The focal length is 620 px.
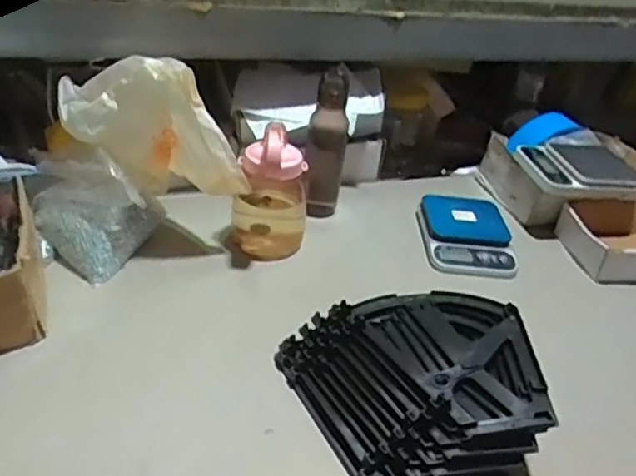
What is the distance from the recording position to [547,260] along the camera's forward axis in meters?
1.066

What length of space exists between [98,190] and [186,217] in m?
0.161

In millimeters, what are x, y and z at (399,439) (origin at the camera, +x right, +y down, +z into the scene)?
(85, 211, 646)

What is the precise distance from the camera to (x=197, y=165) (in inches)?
36.01

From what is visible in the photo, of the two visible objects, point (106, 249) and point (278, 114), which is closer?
point (106, 249)

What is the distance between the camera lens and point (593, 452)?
0.748m

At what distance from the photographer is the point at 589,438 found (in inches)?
30.10

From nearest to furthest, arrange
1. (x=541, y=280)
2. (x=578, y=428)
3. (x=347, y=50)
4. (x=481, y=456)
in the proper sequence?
(x=481, y=456)
(x=578, y=428)
(x=541, y=280)
(x=347, y=50)

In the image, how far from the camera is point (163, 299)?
0.861 m

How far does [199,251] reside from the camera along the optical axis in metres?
0.994

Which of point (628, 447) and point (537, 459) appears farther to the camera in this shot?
point (628, 447)

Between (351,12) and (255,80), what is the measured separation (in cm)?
23.5

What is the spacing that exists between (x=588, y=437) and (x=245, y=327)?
455 millimetres

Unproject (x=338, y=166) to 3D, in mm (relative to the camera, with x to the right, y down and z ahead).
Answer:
(36, -128, 1095)

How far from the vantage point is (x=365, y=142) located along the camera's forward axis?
1.271m

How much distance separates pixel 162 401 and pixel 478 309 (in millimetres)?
407

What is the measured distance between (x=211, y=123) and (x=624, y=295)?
669 millimetres

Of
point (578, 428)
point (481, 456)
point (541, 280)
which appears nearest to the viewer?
point (481, 456)

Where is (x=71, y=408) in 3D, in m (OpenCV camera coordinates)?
(-0.272, 0.187, 0.679)

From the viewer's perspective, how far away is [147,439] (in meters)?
0.646

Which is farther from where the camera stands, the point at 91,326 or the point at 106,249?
the point at 106,249

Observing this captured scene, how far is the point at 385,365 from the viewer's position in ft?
2.362

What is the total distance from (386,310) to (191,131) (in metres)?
0.371
